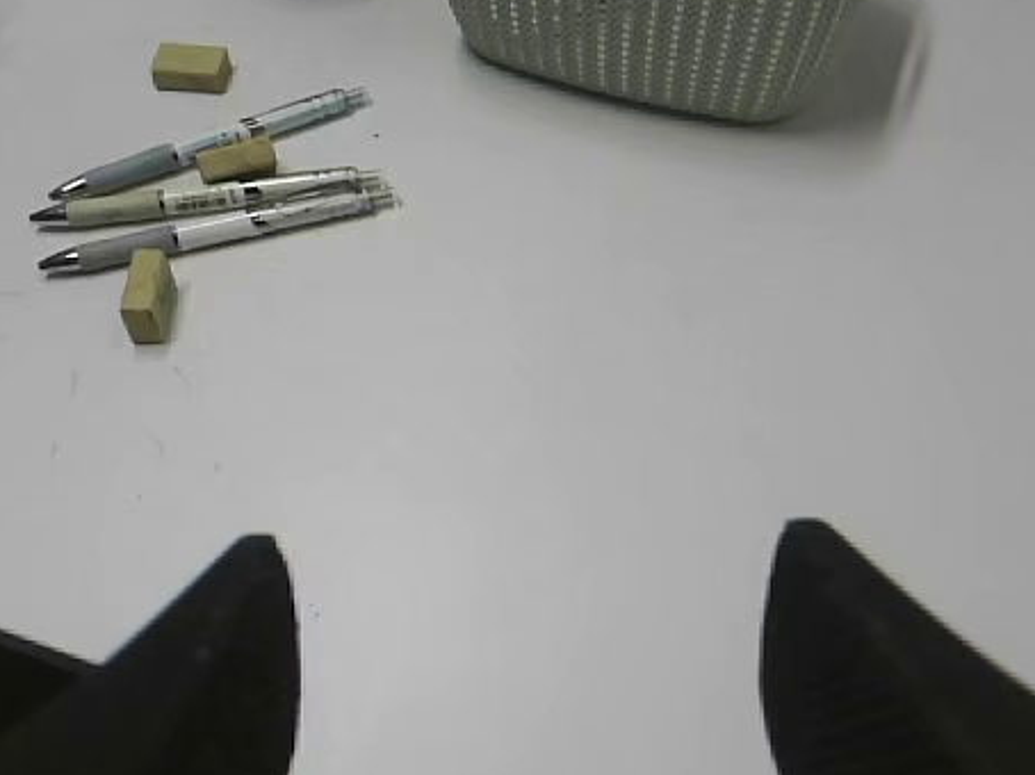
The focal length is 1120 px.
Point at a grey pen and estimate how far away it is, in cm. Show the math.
Position in the image: (160, 160)
Opposite edges: (51, 197), (365, 93)
Size in the image = √((365 - 51)² + (197 - 93)²) = 331 px
True size ≈ 14.5 cm
Depth = focal length × true size / size in the image = 1120 × 14.5 / 331 = 49.1 cm
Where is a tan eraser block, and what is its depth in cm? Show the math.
Position in the image: (149, 297)
Opposite edges: (149, 249), (149, 343)
Size in the image = 343 - 249 = 94 px
True size ≈ 3.8 cm
Depth = focal length × true size / size in the image = 1120 × 3.8 / 94 = 45.3 cm
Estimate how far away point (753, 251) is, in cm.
46.9
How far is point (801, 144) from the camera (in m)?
0.512
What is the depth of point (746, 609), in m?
0.368
